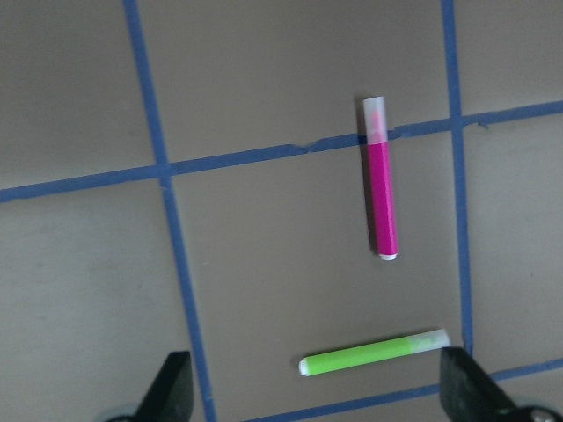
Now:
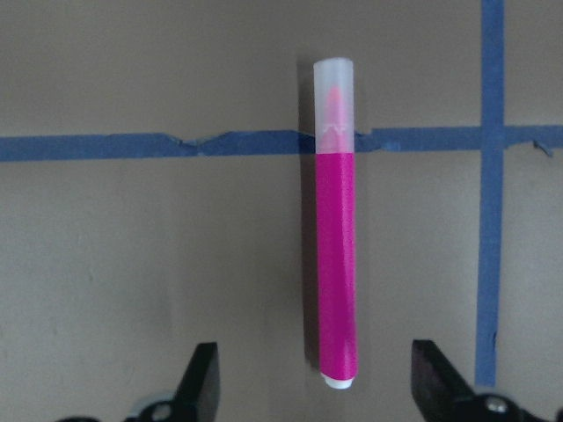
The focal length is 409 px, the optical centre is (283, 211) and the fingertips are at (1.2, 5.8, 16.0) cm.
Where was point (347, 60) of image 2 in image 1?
[380, 96]
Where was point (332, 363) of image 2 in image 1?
[384, 247]
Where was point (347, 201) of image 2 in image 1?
[386, 167]
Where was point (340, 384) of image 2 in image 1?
[390, 257]
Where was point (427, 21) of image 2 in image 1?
[418, 68]
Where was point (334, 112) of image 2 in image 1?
[376, 123]
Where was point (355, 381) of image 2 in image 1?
[397, 256]
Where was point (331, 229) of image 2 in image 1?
[379, 181]
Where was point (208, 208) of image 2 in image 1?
[315, 180]
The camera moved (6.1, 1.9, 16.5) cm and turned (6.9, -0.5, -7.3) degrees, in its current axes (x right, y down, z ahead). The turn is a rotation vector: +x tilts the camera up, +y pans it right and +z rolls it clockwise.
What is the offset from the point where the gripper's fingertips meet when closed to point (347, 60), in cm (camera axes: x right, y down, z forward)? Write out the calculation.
Match in image 1: (380, 96)
Lens distortion: small
Without the rotation = (380, 96) rotated by (-6.9, 0.5, 7.3) degrees = (392, 160)
Shift in y = 160 - 60 = 100 px
Pixels from centre = 160 - 211 = -51 px
Depth = (focal length × move down - pixels from centre × move ahead) / shift = (409 × 1.9 - (-51) × 16.5) / 100 = (777.1 - (-841.5)) / 100 = 1618.6 / 100 = 16.2 cm
Right of the camera = (x - centre x) × depth / focal length = (347 - 283) × 16.2 / 409 = 2.5 cm
Down from the camera = (y - centre y) × depth / focal length = (60 - 211) × 16.2 / 409 = -6.0 cm
Offset = (right, down, depth) - fingertips = (2.5, -6.0, 16.2) - (1.2, 5.8, 16.0) = (1.3, -11.8, 0.2) cm
Is that point where the fingertips would close? no
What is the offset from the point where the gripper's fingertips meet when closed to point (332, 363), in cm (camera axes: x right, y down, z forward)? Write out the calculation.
Match in image 1: (384, 247)
Lens distortion: small
Without the rotation = (384, 247) rotated by (-6.9, 0.5, 7.3) degrees = (381, 311)
Shift in y = 311 - 363 = -52 px
Pixels from centre = 311 - 211 = 100 px
Depth = (focal length × move down - pixels from centre × move ahead) / shift = (409 × 1.9 - 100 × 16.5) / (-52) = (777.1 - 1650) / (-52) = -872.9 / (-52) = 16.8 cm
Right of the camera = (x - centre x) × depth / focal length = (332 - 283) × 16.8 / 409 = 2.0 cm
Down from the camera = (y - centre y) × depth / focal length = (363 - 211) × 16.8 / 409 = 6.2 cm
Offset = (right, down, depth) - fingertips = (2.0, 6.2, 16.8) - (1.2, 5.8, 16.0) = (0.8, 0.4, 0.8) cm
Is that point where the fingertips would close? maybe
